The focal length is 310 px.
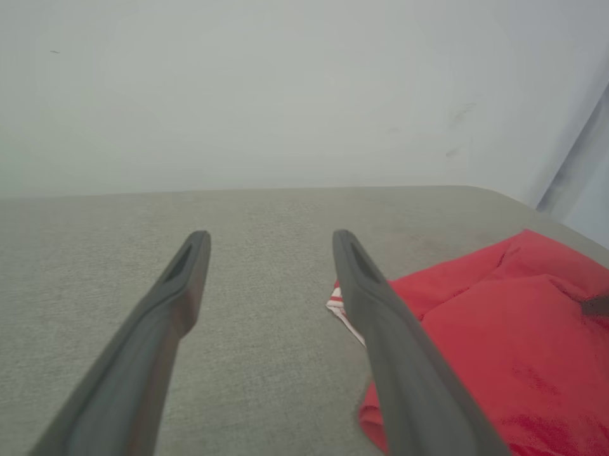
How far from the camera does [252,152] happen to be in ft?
2.009

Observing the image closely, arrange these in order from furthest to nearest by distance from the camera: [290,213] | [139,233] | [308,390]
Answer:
[290,213] > [139,233] > [308,390]

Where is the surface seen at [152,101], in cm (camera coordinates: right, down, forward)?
(-25.4, -21.4, 49.5)

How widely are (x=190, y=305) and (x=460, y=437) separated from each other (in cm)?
6.4

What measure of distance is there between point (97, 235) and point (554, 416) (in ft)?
1.318

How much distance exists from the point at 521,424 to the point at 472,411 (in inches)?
8.20

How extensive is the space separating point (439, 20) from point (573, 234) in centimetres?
47.2

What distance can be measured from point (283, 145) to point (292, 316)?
44.9 cm

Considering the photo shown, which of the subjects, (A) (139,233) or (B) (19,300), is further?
(A) (139,233)

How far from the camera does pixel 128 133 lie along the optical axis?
505mm

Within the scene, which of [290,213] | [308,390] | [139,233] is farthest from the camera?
[290,213]

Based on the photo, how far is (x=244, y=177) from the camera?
2.074 ft

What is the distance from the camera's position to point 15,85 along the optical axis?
1.347 ft

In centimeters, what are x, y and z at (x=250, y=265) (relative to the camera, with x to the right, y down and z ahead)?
(-5.2, 3.6, 29.9)

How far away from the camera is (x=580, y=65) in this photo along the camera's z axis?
0.839 metres

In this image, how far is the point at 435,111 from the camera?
0.734 metres

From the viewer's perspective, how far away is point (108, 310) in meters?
0.227

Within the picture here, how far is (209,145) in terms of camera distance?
57.1 centimetres

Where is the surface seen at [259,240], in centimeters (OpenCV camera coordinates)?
(-5.0, 1.3, 33.8)

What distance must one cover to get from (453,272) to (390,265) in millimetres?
60

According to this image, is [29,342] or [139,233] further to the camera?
[139,233]

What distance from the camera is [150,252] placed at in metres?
0.292

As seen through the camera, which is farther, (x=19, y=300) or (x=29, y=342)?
(x=19, y=300)
